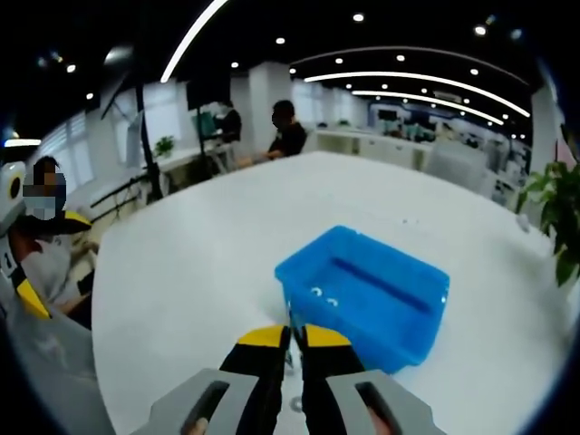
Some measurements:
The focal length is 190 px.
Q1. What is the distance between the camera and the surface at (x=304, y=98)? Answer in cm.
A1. 416.0 cm

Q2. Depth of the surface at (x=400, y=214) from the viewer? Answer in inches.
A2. 15.7 in

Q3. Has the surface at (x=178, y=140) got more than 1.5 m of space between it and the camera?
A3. Yes

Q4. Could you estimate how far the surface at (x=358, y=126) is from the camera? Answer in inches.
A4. 189.3 in

